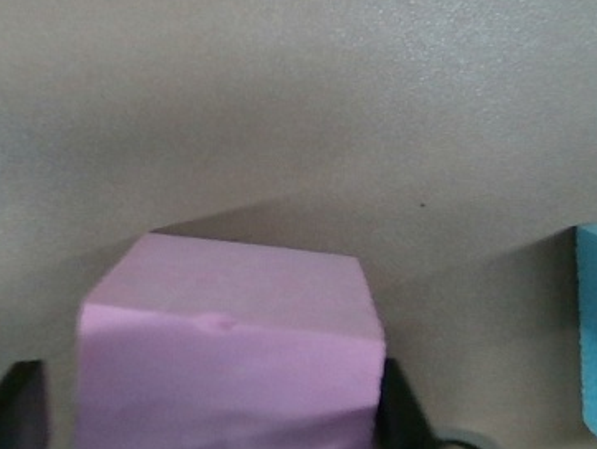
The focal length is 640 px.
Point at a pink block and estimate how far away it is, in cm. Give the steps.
Location: (230, 370)
Edges: (78, 382), (374, 404)
Apparent span = √((374 − 78)² + (404 − 382)²) = 297 px
True span ≈ 6.0 cm
Depth = focal length × true span ÷ apparent span = 640 × 6.0 ÷ 297 = 12.9 cm
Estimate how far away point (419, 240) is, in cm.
18.4
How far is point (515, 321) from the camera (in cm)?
18.3
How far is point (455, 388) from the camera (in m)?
0.186
